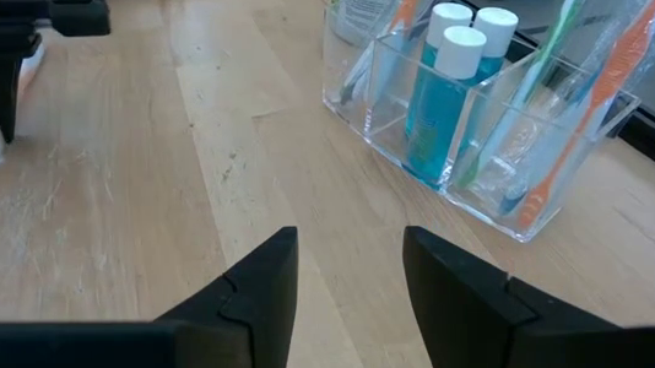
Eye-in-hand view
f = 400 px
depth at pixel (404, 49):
9.9 inches
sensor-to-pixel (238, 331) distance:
2.1 inches
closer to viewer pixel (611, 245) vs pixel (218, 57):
pixel (611, 245)
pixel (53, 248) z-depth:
8.7 inches
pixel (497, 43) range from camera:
8.8 inches
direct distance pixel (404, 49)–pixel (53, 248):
9.5 inches
